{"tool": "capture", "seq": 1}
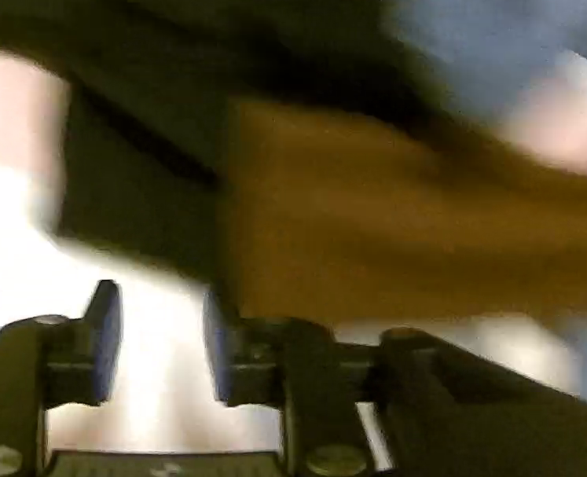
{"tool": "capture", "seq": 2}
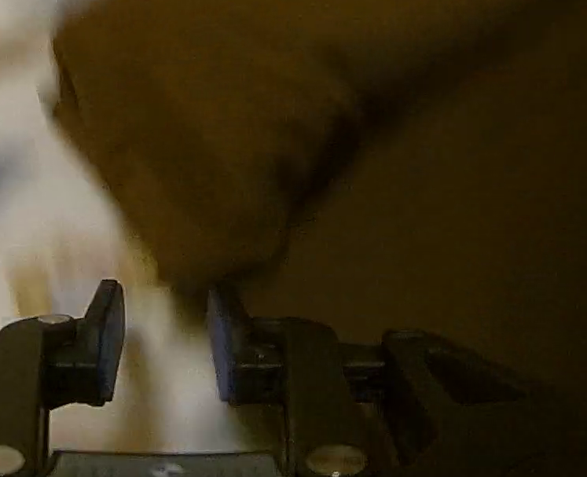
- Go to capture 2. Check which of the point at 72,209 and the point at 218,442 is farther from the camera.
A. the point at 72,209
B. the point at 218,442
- A
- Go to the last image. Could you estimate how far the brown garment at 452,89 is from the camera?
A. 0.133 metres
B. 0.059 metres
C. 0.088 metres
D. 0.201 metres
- D
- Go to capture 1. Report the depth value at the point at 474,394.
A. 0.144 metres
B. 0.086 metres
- B
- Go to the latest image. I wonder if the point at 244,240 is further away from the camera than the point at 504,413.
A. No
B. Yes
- B
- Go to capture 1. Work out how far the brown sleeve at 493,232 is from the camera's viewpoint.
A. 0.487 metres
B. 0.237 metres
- B
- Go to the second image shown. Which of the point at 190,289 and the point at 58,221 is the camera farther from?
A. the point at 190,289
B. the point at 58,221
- B
